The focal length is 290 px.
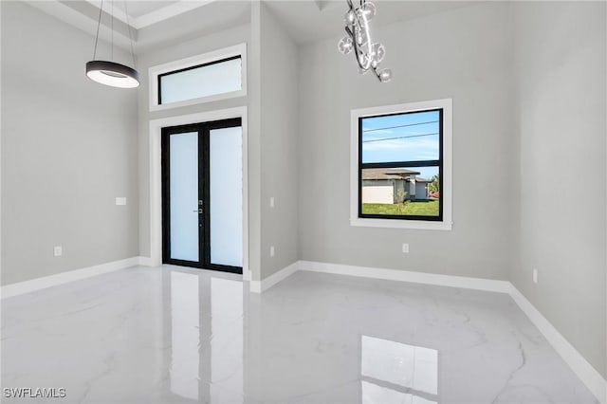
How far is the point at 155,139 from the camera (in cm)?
470

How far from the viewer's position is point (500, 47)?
3344mm

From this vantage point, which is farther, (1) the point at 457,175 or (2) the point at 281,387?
(1) the point at 457,175

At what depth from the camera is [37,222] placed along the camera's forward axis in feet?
11.8

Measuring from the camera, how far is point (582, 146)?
191cm

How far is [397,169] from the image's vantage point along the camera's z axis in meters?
3.92

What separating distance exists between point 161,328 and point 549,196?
11.6ft

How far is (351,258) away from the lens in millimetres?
4141

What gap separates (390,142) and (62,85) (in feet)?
14.7

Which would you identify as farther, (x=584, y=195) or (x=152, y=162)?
(x=152, y=162)

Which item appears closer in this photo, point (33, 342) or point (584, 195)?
point (584, 195)

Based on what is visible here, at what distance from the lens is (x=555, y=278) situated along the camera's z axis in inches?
89.7

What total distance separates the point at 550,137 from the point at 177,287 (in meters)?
4.21

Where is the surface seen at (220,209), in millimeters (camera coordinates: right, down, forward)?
(-1285, 110, 4414)

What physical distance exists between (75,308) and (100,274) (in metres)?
1.42

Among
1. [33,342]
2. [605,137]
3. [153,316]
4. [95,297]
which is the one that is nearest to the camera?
[605,137]

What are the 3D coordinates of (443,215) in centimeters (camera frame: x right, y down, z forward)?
(179, 18, 365)

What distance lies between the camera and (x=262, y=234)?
3.55 meters

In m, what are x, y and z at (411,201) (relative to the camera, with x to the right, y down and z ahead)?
(1.47, -0.01, 3.88)

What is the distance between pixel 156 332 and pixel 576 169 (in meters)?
3.48

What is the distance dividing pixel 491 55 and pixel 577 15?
5.00 feet

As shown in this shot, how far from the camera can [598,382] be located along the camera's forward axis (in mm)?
1705

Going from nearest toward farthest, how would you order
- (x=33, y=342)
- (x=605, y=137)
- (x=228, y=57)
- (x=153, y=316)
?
(x=605, y=137) → (x=33, y=342) → (x=153, y=316) → (x=228, y=57)
